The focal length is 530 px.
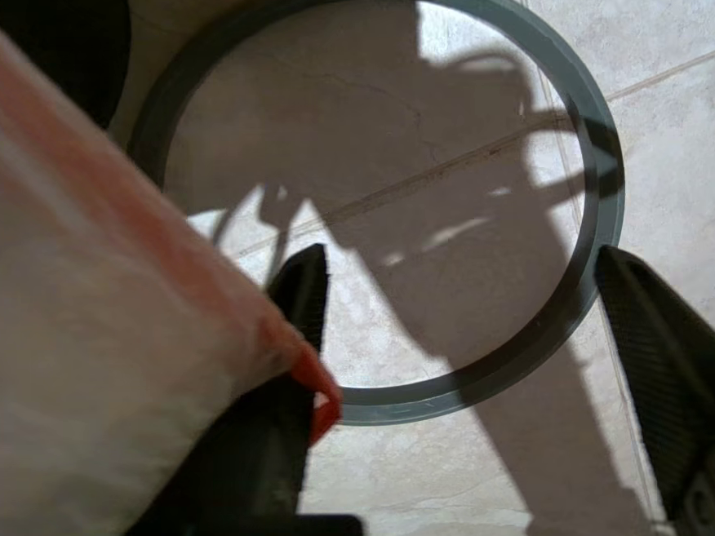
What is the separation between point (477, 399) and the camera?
13.44 inches

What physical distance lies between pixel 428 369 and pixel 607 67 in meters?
0.202

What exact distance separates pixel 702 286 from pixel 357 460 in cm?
26.3

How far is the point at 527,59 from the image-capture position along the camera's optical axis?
9.40 inches

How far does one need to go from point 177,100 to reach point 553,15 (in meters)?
0.172

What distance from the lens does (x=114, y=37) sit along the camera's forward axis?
22.8 cm

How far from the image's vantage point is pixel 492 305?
0.311 m

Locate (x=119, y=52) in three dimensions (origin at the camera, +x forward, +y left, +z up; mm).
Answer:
(231, 97, 89)

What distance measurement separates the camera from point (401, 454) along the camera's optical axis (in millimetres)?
374

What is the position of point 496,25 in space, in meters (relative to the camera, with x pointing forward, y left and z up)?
(0.230, -0.062, 0.109)

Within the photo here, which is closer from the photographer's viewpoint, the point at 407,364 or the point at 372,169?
the point at 372,169

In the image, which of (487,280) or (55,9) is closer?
(55,9)

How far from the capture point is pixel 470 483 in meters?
0.397

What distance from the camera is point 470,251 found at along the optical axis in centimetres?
29.2

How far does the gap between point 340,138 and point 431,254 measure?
0.266 feet

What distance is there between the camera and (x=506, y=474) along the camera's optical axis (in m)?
0.394

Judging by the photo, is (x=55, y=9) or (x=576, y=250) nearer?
(x=55, y=9)
